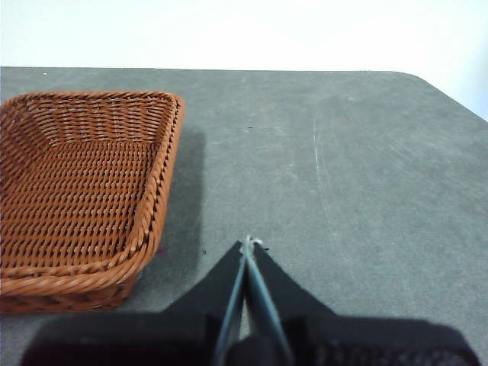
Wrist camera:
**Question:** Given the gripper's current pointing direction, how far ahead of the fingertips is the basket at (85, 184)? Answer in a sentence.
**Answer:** In the pointing direction, the distance still to close between the jaws and the basket at (85, 184) is 210 mm.

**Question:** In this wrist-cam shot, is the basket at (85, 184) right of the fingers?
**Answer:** No.

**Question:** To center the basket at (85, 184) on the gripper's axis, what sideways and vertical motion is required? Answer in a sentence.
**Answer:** The gripper should go 166 mm to the left and 56 mm down.

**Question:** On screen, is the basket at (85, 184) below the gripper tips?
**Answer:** No.

